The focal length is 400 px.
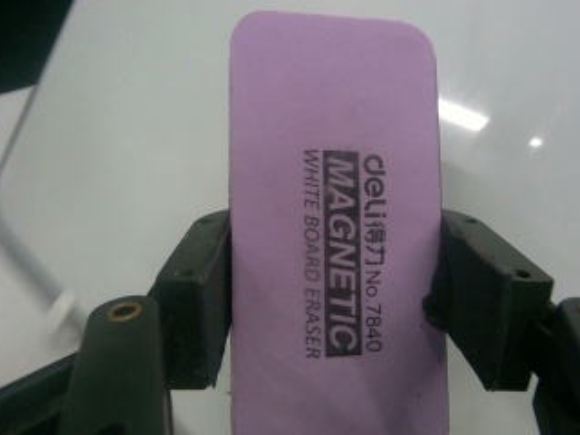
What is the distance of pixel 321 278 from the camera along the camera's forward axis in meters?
0.089

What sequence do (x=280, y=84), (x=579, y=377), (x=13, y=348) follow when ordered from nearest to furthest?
(x=579, y=377) → (x=280, y=84) → (x=13, y=348)

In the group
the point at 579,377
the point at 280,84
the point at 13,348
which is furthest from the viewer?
the point at 13,348

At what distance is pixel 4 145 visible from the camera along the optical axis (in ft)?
1.242

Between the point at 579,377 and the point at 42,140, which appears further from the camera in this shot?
the point at 42,140

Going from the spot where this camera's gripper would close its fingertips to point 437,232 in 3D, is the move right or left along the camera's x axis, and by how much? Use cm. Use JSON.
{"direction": "right", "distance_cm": 2.3}

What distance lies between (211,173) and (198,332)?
5.29 inches

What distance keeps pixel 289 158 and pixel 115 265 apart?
16.3 cm

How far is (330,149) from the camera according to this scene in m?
0.088

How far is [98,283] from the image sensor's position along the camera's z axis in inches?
8.61

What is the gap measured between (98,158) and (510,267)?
0.226m

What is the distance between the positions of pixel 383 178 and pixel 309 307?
0.034 meters

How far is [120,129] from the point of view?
8.96 inches

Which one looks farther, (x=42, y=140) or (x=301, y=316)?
(x=42, y=140)

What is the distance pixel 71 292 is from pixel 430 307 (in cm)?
21.0

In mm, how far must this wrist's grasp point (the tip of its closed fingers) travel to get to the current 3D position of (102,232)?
160

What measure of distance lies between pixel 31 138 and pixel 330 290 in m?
0.260

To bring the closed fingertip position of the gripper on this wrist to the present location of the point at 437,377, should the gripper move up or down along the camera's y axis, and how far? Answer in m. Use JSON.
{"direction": "down", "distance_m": 0.031}

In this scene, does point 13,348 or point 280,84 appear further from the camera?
point 13,348

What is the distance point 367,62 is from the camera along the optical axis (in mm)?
89

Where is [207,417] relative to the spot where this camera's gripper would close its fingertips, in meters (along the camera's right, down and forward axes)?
(-0.048, 0.084, 0.066)

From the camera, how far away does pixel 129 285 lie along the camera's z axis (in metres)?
0.208

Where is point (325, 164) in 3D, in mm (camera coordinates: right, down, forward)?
(8, -12, 88)

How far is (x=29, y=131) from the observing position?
10.47 inches

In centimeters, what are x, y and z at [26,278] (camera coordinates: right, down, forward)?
(-18.3, 4.2, 27.6)

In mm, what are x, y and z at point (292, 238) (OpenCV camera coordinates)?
(1, 5, 88)

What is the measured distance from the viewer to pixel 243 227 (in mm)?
87
